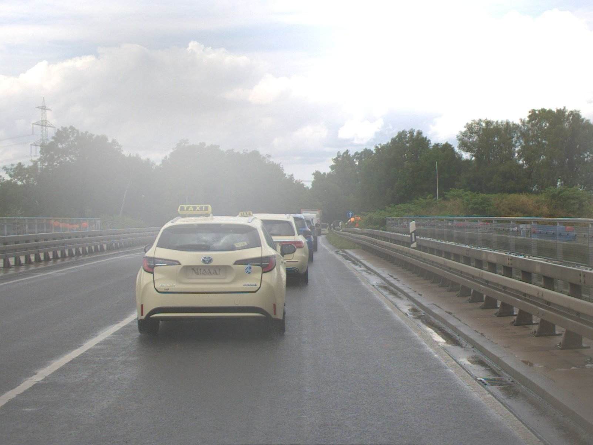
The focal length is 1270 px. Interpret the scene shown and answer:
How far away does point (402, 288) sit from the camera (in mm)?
24689

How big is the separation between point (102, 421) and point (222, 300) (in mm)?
4908

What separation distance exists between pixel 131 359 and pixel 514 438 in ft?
17.3

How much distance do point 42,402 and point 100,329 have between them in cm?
622

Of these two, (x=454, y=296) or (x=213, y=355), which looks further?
(x=454, y=296)

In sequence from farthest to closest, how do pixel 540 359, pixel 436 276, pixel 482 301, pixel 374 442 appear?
pixel 436 276, pixel 482 301, pixel 540 359, pixel 374 442

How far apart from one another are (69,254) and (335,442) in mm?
32085

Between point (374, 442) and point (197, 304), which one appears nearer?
point (374, 442)

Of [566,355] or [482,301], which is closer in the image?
[566,355]

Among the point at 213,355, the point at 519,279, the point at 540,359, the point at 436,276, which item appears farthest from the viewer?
the point at 436,276

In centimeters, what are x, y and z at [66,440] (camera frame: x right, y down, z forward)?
(-151, 142, 837)

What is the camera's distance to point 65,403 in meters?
9.90

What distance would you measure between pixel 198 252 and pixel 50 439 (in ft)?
19.9

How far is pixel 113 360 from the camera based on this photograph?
1280 cm

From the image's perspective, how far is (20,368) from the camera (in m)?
12.1

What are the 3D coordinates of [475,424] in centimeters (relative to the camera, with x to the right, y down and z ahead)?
(126, 142, 894)

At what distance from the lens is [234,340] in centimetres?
1464

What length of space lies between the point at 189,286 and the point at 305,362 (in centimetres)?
203

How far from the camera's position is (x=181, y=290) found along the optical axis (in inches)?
559

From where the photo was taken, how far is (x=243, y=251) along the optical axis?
46.9ft

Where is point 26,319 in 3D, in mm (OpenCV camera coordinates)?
(-3713, 1323, 17547)

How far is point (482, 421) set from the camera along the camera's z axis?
9147 millimetres

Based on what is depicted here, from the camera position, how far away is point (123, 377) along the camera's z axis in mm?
11645
